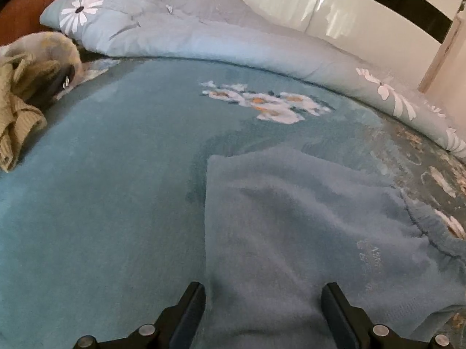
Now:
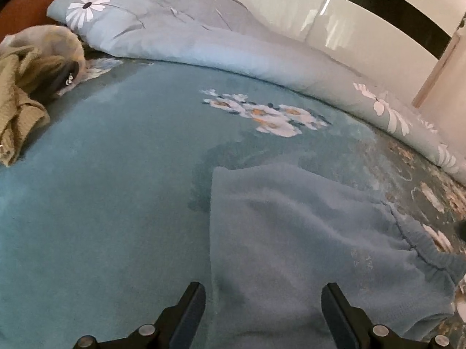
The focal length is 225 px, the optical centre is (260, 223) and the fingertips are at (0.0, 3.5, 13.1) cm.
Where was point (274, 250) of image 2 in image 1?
[274, 244]
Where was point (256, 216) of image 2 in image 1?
[255, 206]
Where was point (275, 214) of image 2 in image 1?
[275, 203]
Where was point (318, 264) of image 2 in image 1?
[321, 257]
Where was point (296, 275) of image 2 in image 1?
[297, 270]
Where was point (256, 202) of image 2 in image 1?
[254, 191]
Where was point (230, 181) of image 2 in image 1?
[226, 169]
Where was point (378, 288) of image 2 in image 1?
[386, 281]
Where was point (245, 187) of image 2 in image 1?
[242, 175]
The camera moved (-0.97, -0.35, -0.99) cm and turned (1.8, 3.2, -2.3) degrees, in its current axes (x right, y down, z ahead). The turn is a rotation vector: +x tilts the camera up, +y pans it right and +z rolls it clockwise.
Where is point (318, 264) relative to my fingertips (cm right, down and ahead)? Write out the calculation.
In image 1: (321, 257)
Lens distortion: small
Without the rotation = (321, 257) rotated by (-1.8, -3.2, 2.3) degrees = (306, 266)
Parallax in x = 306 − 318 = -12 px
Pixels from centre = 306 − 260 = 46 px
Depth = (focal length × move right − pixels from centre × move ahead) / parallax = (225 × (-0.97) − 46 × (-0.99)) / (-12) = (-218.25 − (-45.54)) / (-12) = -172.71 / (-12) = 14.4 cm
Right of the camera = (x − centre x) × depth / focal length = (318 − 260) × 14.4 / 225 = 3.7 cm
Down from the camera = (y − centre y) × depth / focal length = (264 − 223) × 14.4 / 225 = 2.6 cm
From the fingertips = (right, down, depth) − fingertips = (3.7, 2.6, 14.4) − (0.0, 3.5, 13.1) = (3.7, -0.9, 1.3) cm
Between the fingers? maybe
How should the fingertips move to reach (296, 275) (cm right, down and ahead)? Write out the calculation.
In image 1: (297, 270)
Lens distortion: small
Without the rotation = (297, 270) rotated by (-1.8, -3.2, 2.3) degrees = (282, 278)
Parallax in x = 282 − 296 = -14 px
Pixels from centre = 282 − 260 = 22 px
Depth = (focal length × move right − pixels from centre × move ahead) / parallax = (225 × (-0.97) − 22 × (-0.99)) / (-14) = (-218.25 − (-21.78)) / (-14) = -196.47 / (-14) = 14.0 cm
Right of the camera = (x − centre x) × depth / focal length = (296 − 260) × 14.0 / 225 = 2.2 cm
Down from the camera = (y − centre y) × depth / focal length = (275 − 223) × 14.0 / 225 = 3.2 cm
From the fingertips = (right, down, depth) − fingertips = (2.2, 3.2, 14.0) − (0.0, 3.5, 13.1) = (2.2, -0.3, 0.9) cm
Between the fingers? maybe
